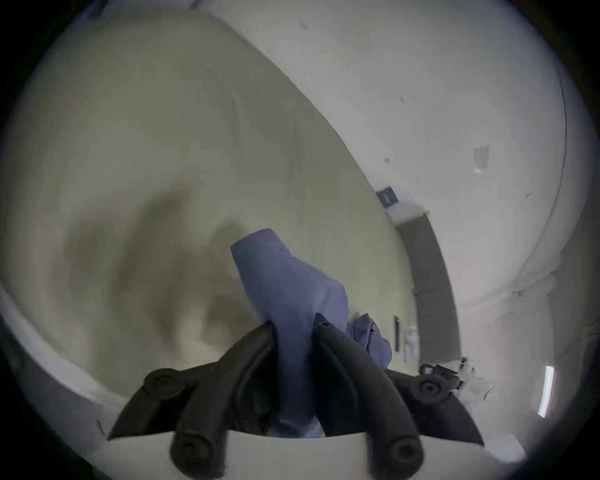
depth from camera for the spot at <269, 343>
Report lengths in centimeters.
7.8 centimeters
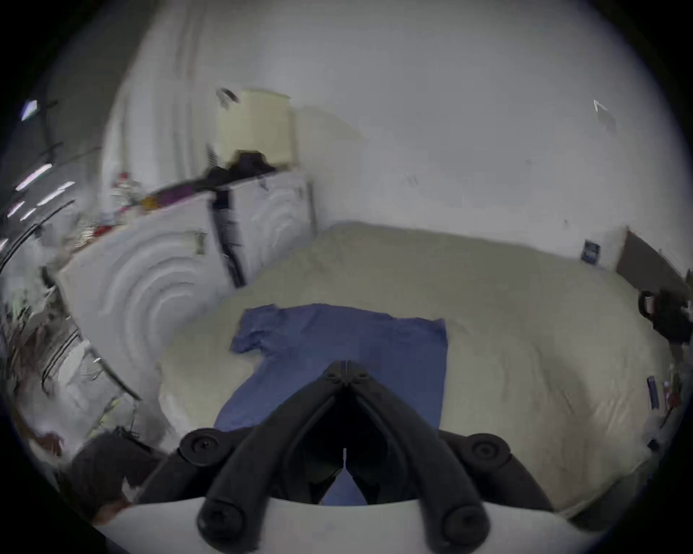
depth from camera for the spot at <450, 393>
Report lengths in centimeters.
30.3 centimeters
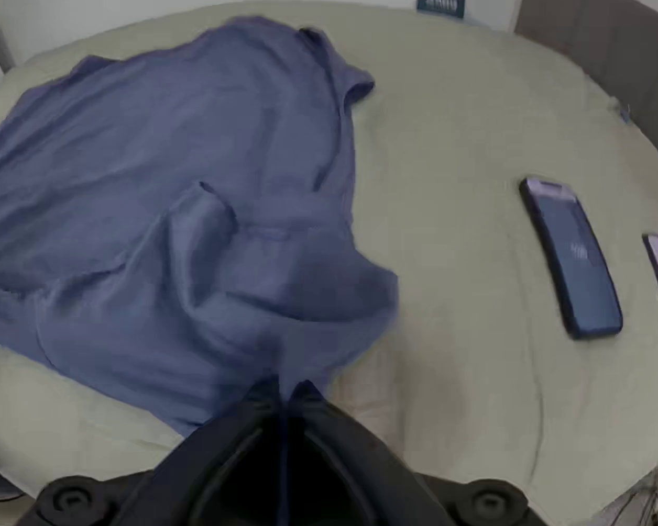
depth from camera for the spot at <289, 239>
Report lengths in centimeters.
17.6 centimeters
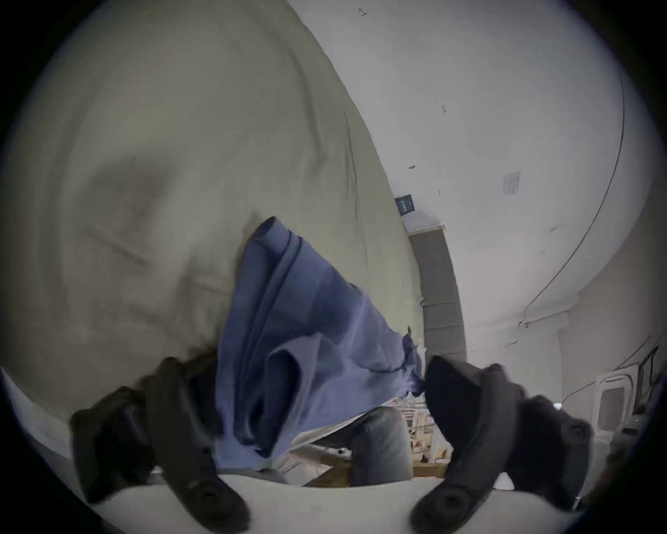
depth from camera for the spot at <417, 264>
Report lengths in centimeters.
138.5 centimeters
